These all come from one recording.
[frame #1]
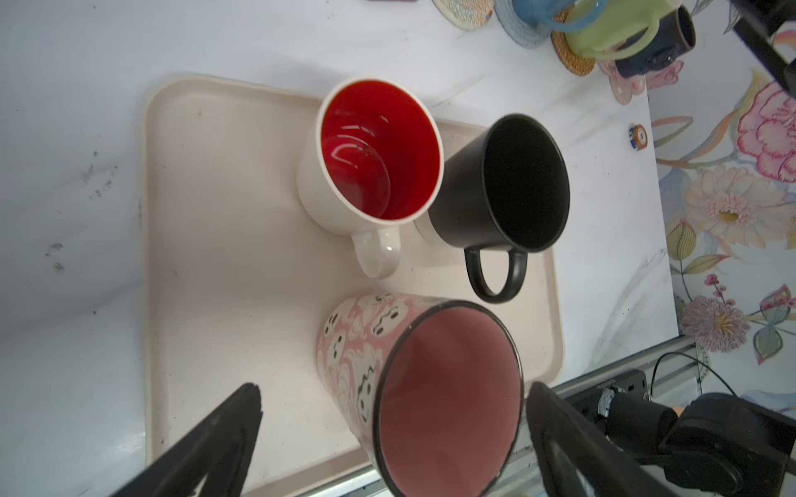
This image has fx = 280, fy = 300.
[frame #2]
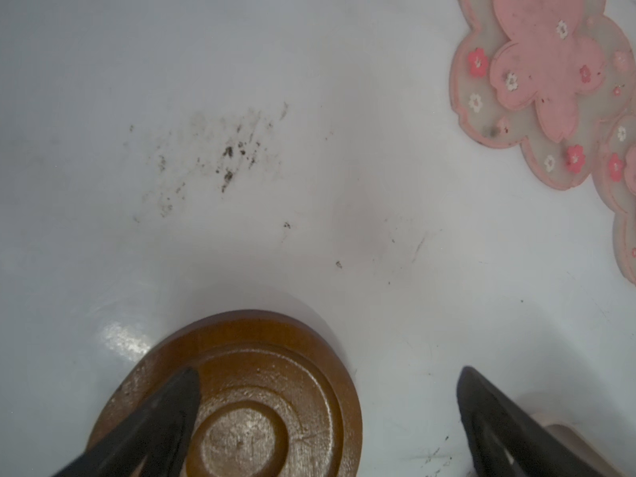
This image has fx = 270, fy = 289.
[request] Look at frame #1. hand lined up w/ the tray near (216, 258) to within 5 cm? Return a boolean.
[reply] false
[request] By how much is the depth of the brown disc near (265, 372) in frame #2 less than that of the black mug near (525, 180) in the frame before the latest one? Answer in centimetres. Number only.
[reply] 11.6
